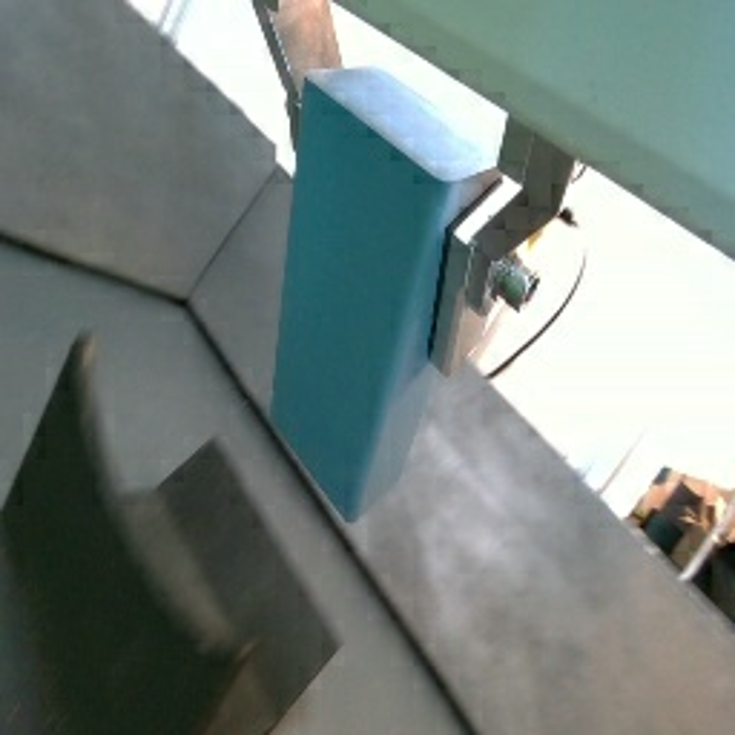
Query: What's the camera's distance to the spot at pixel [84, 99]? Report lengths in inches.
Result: Its depth is about 15.2in.
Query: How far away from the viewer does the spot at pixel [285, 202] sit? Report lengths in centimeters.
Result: It's about 57.0cm away.
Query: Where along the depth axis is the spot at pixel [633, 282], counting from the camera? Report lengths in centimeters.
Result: The spot at pixel [633, 282] sits about 49.1cm away.
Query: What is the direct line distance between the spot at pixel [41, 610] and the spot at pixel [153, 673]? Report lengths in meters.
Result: Approximately 0.067m.
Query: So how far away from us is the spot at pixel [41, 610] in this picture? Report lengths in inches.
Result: Approximately 6.9in.
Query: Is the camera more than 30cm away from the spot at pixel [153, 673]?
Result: No
